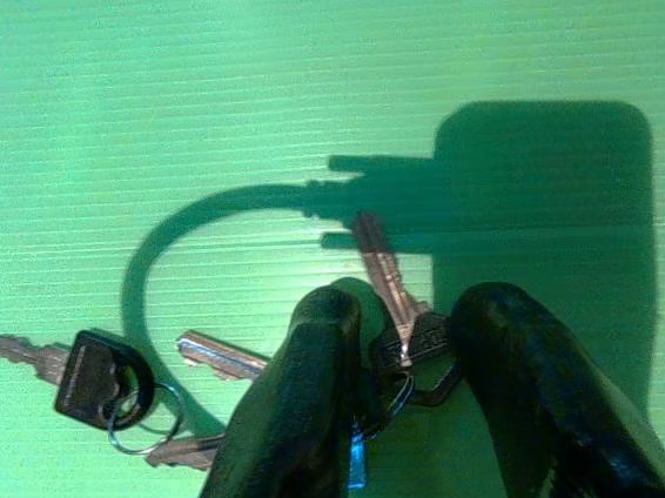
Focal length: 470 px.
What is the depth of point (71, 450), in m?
0.119
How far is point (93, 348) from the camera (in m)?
0.115
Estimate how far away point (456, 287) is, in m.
0.109
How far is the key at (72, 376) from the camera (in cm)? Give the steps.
Actual span ≈ 2.0 cm
Edge pixels: (59, 411), (90, 333)
Span in the image = √((90 − 59)² + (411 − 333)²) = 84 px
Distance = focal length × actual span ÷ span in the image = 470 × 2.0 ÷ 84 = 11.2 cm
